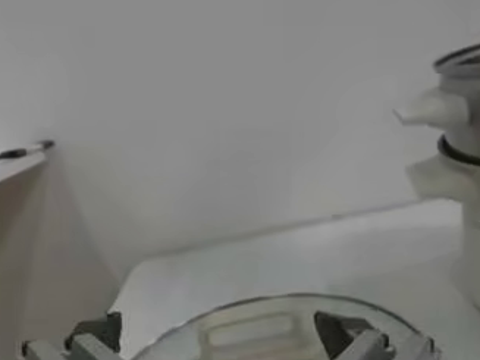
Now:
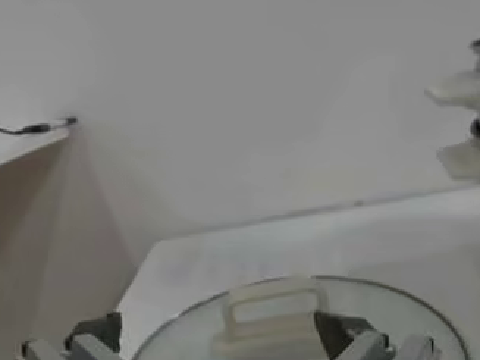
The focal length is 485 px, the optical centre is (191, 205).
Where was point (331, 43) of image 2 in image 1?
[302, 60]
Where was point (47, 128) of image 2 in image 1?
[24, 153]
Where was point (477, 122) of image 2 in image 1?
[444, 139]
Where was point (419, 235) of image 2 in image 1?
[396, 248]
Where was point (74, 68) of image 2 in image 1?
[49, 92]
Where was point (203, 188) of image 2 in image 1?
[182, 207]
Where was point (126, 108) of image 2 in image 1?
[103, 130]
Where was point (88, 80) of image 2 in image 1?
[64, 103]
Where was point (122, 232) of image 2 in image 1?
[103, 254]
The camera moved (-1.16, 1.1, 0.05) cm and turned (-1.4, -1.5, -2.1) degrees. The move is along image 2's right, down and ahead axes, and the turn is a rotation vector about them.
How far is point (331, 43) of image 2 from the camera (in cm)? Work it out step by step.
Same point in image 1: (302, 60)
Lens distortion: small
With the camera's turn undone = (302, 60) rotated by (1.4, 1.5, 2.1) degrees = (322, 50)
Parallax in x = 322 - 331 = -9 px, too small to triangulate
Estimated depth ≈ 66.9 cm
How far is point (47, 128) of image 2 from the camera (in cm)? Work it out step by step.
Same point in image 1: (24, 153)
Lens distortion: small
With the camera's turn undone = (24, 153) rotated by (1.4, 1.5, 2.1) degrees = (40, 136)
Parallax in y = 136 - 128 = 8 px, too small to triangulate
Estimated depth ≈ 71.7 cm
